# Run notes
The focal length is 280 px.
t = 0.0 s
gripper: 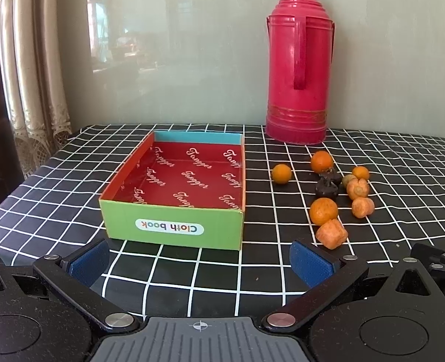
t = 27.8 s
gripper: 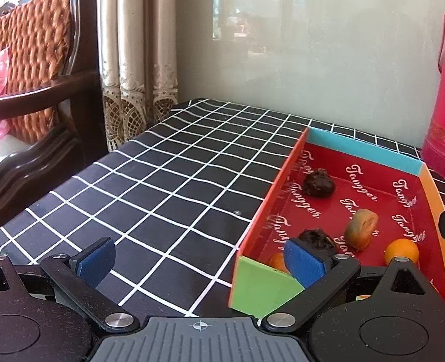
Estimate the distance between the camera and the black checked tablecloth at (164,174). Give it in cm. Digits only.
32.7

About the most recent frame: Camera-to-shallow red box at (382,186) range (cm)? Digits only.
31.4

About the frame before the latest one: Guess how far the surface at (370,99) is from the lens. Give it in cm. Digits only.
67.0

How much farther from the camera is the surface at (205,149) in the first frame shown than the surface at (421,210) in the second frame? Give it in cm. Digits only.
24.7

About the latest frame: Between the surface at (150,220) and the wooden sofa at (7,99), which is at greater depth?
wooden sofa at (7,99)

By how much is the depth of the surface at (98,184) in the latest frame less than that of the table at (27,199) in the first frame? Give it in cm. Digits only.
7.9

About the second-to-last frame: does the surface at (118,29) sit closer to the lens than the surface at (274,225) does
no

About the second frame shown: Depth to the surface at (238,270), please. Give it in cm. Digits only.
15.4

